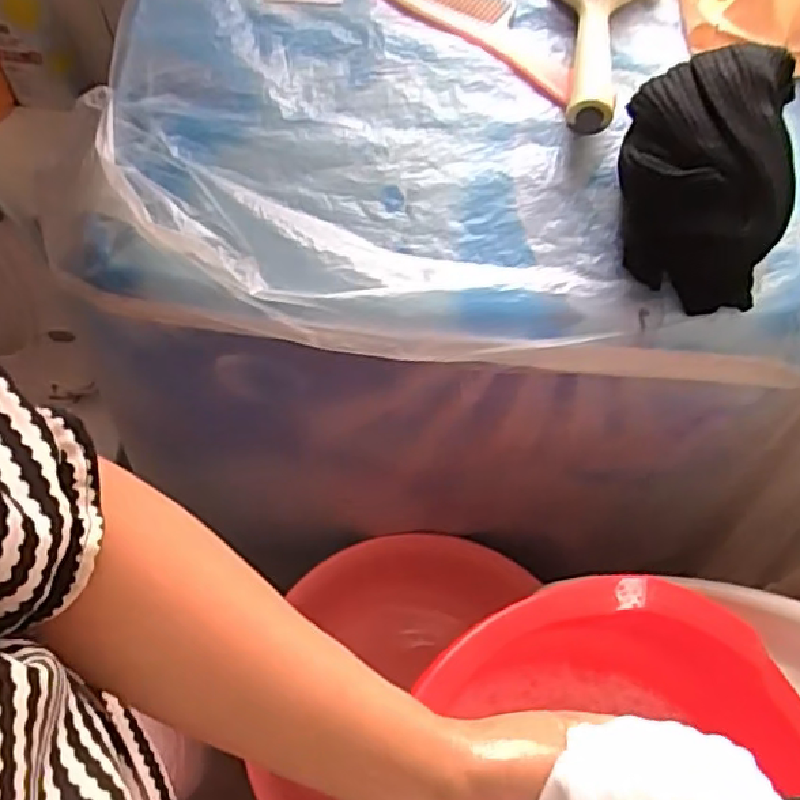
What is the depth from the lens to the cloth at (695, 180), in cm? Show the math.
Edges: (706, 50), (706, 316)
Physical size across the view ≈ 16.7 cm
Size in the image = 316 − 50 = 266 px
Focal length ≈ 780 px
Distance = focal length × physical size / size in the image = 780 × 16.7 / 266 = 49.0 cm
